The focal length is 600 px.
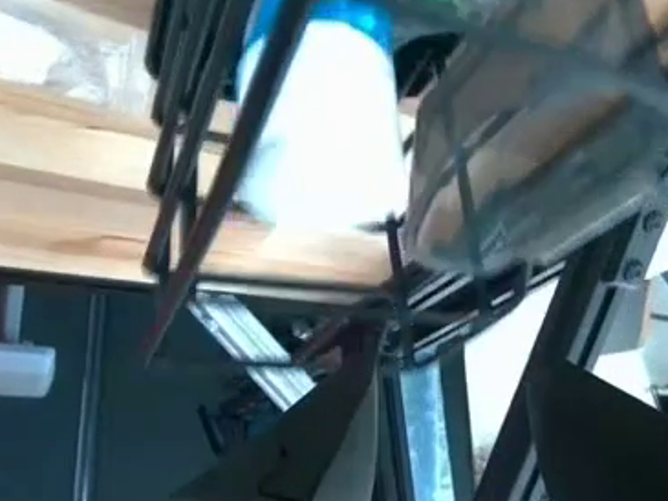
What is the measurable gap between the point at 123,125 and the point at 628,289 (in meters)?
0.207

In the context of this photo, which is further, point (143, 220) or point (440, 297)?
point (440, 297)

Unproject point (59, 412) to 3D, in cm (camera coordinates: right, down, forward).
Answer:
(-72.1, 43.1, 164.4)

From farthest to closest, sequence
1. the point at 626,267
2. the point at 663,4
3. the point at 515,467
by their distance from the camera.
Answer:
the point at 515,467 → the point at 626,267 → the point at 663,4

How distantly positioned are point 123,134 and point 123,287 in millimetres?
143

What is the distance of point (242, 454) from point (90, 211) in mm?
230

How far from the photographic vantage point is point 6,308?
816 mm

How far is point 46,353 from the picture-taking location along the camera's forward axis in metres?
0.799

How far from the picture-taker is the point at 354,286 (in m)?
0.368

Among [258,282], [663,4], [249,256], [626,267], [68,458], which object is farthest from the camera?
[68,458]

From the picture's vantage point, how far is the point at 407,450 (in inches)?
13.76

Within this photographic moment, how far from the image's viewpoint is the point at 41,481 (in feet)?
5.135

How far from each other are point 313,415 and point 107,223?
23.1 centimetres

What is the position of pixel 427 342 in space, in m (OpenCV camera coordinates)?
(0.060, 0.059, 0.372)

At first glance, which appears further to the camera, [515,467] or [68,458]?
[68,458]

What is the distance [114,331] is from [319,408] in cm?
183.9

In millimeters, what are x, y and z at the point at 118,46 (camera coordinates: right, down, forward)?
(-64, -61, 188)

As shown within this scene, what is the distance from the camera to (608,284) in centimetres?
22.9

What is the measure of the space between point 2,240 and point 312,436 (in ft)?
0.877

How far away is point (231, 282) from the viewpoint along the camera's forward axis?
35.4cm

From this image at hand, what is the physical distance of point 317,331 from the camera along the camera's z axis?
0.393 m

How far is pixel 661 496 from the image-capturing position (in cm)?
5.6

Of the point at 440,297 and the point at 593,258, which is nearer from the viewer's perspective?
the point at 593,258
